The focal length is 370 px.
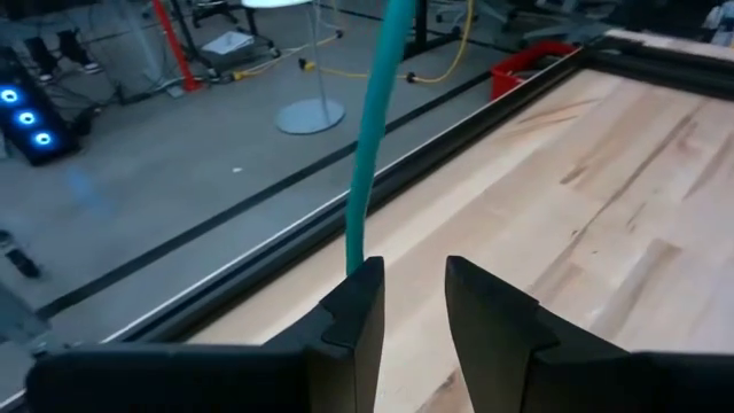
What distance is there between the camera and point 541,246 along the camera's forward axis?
0.294 metres

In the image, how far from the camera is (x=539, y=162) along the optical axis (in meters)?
0.375

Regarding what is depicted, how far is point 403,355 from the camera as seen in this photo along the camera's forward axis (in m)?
0.237

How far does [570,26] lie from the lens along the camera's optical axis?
2574mm

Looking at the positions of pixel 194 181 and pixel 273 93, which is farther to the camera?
pixel 273 93

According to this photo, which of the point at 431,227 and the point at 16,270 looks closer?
the point at 431,227

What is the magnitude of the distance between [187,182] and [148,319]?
170.3 cm

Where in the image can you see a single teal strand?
[369, 138]

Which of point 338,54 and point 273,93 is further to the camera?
point 338,54

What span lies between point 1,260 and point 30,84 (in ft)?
3.155

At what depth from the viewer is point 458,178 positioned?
364mm

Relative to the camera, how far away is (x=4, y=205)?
1756mm

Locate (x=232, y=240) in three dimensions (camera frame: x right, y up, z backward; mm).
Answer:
(-545, -118, -1460)

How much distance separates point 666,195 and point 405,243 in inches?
9.36

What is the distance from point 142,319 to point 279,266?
0.324 ft

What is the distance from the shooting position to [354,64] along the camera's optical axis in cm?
275.7

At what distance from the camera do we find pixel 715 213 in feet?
0.999

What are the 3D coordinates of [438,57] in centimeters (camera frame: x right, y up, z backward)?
(50.5, 112.8, -273.8)
